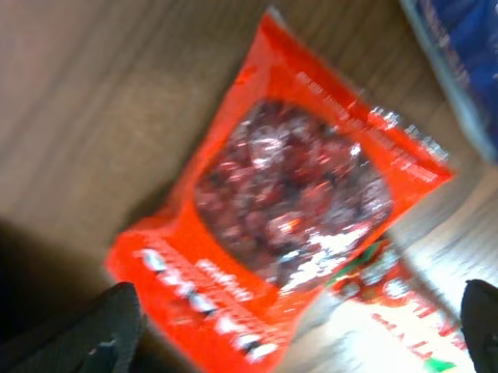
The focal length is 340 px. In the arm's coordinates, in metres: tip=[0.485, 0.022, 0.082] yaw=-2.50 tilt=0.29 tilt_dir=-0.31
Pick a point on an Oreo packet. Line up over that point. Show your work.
Oreo packet: at (475, 34)
Going straight down, the gripper lands at: (319, 234)
Offset right in the picture ≈ 0.059 m
Offset up in the picture ≈ 0.086 m
Picture right, in the arm's axes = (cos(yaw), sin(yaw)) = (cos(-2.50), sin(-2.50)) = (-0.801, -0.598)
Picture up, in the arm's axes = (-sin(yaw), cos(yaw)) = (0.598, -0.801)
Move = offset right × picture right + offset up × picture up = 0.059 × (-0.801, -0.598) + 0.086 × (0.598, -0.801) = (0.004, -0.104) m
New position = tip + move = (0.485, 0.022) + (0.004, -0.104) = (0.489, -0.082) m
Length of the move = √(0.004² + (-0.104)²) = 0.104 m
Lined up before the move (within 0.02 m)? 0.104 ≥ 0.02, so no
